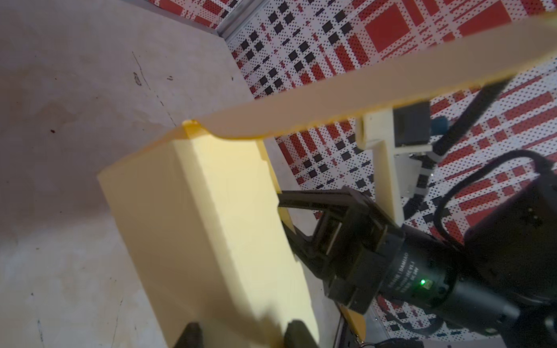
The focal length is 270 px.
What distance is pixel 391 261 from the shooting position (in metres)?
0.191

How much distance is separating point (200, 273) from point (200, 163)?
0.034 meters

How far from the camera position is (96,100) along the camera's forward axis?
311mm

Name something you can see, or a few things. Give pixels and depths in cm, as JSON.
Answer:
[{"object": "box wall", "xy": [200, 217], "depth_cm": 7.8}]

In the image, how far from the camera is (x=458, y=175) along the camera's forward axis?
0.702m

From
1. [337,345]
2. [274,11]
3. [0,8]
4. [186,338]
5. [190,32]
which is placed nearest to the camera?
[186,338]

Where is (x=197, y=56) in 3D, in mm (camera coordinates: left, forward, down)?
(177, 572, -238)

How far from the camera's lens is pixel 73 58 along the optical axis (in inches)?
12.14

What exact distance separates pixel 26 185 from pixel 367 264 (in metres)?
0.291

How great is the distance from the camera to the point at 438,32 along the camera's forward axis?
65.4 cm

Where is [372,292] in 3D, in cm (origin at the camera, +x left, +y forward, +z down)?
(-6.4, 19.6, 7.8)

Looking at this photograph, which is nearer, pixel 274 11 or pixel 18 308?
pixel 18 308

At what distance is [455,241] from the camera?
239mm

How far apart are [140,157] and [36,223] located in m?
0.216

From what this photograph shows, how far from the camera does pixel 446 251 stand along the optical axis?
0.223 meters

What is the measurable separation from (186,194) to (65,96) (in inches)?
12.12

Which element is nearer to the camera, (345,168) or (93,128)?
(93,128)

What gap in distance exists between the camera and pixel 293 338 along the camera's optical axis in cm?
8.5
